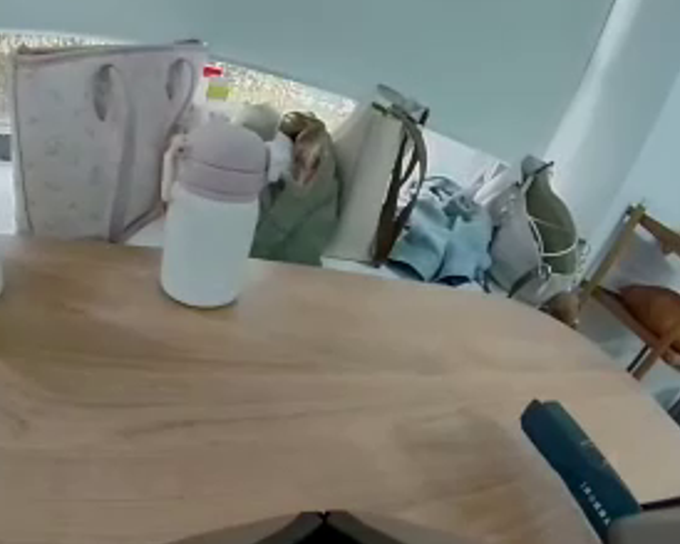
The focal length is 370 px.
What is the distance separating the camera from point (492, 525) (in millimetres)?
191

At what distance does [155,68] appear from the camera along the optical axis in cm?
42.0

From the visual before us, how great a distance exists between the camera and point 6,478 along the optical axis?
0.119 m

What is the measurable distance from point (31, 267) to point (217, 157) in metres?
0.183

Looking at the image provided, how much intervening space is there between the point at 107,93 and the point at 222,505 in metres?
0.406

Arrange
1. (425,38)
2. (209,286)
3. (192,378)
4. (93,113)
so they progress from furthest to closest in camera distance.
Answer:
(425,38) > (93,113) > (209,286) > (192,378)

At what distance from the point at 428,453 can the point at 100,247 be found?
0.326 meters

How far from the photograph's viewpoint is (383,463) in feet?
0.689

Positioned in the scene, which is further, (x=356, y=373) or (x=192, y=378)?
(x=356, y=373)

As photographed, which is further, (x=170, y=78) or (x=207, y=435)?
(x=170, y=78)

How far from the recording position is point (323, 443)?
20.9cm

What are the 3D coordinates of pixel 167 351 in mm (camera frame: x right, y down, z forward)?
(-115, 51, 230)

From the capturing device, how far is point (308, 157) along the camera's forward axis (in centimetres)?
57.3

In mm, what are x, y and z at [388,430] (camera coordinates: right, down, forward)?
(34, 106, 236)

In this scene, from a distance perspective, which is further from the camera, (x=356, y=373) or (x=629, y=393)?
(x=629, y=393)

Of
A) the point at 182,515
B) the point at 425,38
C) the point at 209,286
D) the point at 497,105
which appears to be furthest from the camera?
the point at 497,105

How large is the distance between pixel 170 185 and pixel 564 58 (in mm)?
937

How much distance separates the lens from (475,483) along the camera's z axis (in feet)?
0.717

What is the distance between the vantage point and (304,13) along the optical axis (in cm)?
56.9

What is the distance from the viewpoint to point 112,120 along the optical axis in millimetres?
365

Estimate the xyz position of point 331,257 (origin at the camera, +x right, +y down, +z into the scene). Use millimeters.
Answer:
(-14, -24, 590)

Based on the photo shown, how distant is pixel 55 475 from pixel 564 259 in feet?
2.591

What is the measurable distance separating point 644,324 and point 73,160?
4.119 ft
